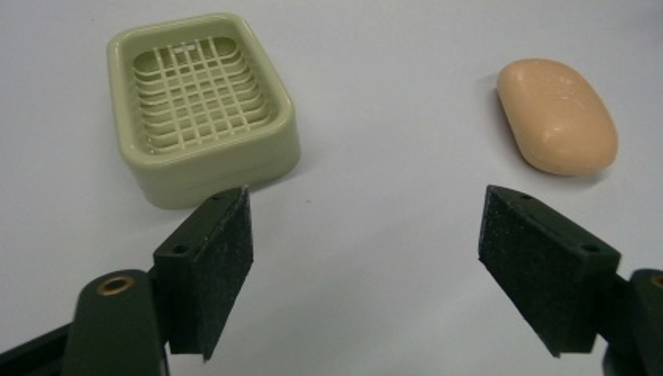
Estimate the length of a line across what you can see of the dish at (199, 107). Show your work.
Actual span ~ 8.4 cm
Opposite edges: (116, 126), (287, 94)
Span in pixels = sqrt((287 - 116)**2 + (126 - 94)**2) = 174 px
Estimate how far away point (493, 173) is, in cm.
19.2
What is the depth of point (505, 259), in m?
0.088
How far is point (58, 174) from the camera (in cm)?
18.3
